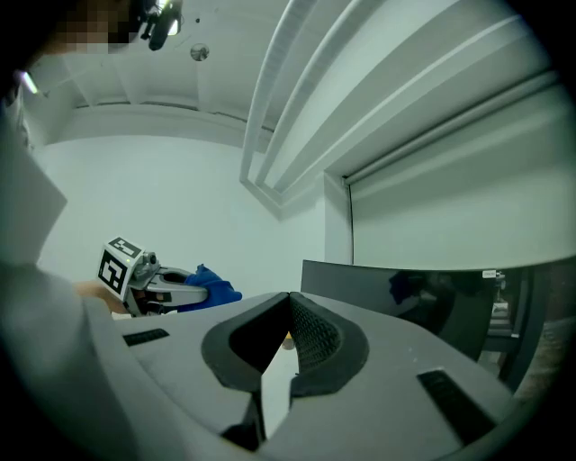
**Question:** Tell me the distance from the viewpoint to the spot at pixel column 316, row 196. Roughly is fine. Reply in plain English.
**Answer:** It's roughly 37 inches from the lens.

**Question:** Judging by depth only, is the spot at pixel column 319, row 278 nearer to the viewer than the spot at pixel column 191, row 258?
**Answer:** Yep

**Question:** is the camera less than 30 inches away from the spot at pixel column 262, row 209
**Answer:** Nope

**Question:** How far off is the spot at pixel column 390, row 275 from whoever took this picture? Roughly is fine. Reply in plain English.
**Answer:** Close to 10 inches.

